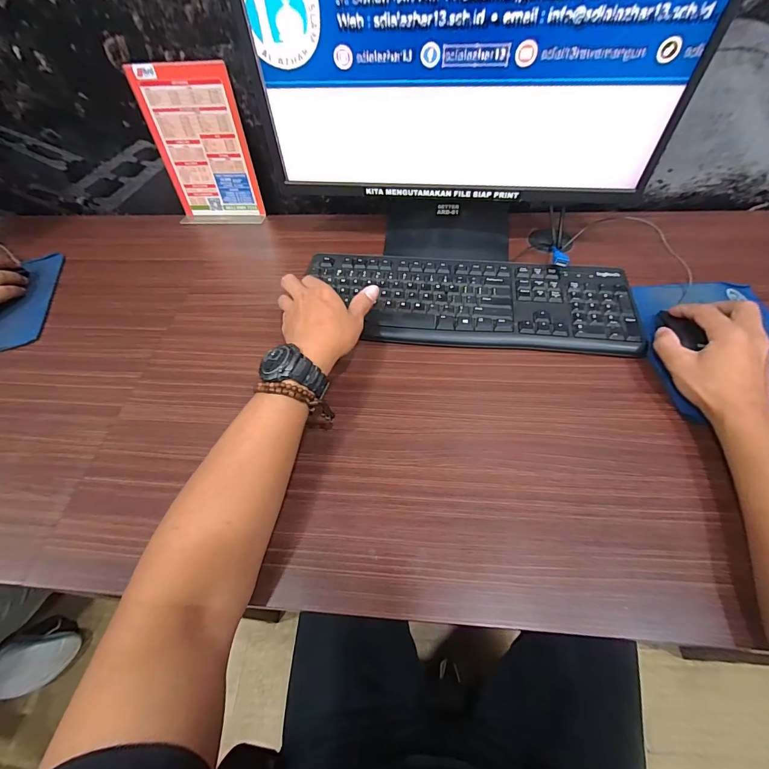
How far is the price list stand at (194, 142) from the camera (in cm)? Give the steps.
Edges: (173, 62), (219, 224)
Actual size ≈ 27.0 cm
Size in the image = √((219 - 173)² + (224 - 62)²) = 168 px
Focal length ≈ 360 px
Distance = focal length × actual size / size in the image = 360 × 27.0 / 168 = 57.9 cm
